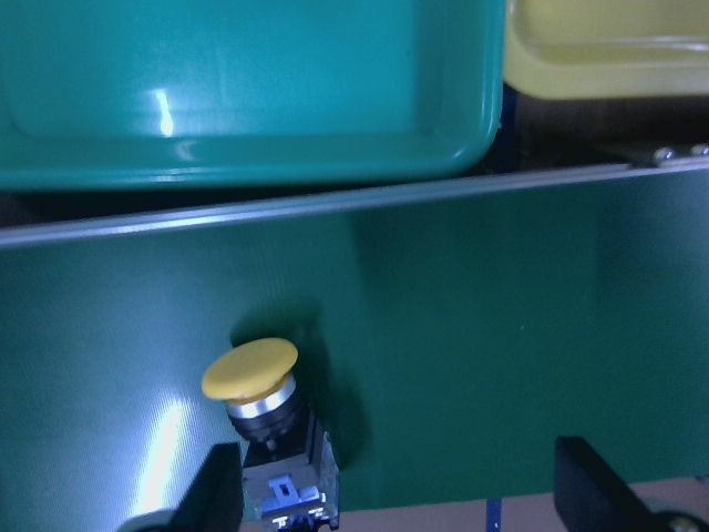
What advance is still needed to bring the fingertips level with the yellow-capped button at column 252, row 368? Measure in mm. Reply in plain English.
Around 33mm forward.
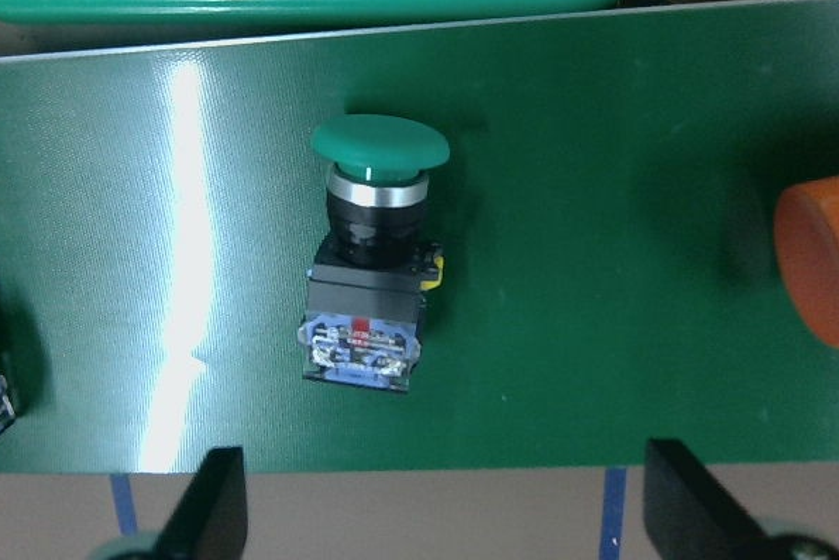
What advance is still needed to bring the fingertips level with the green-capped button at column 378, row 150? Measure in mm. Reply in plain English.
Around 23mm forward.
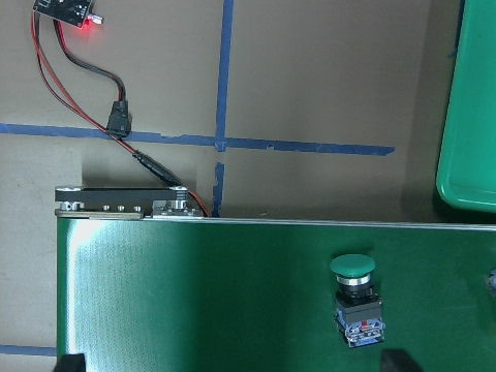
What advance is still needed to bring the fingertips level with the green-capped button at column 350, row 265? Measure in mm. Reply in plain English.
Around 270mm forward.
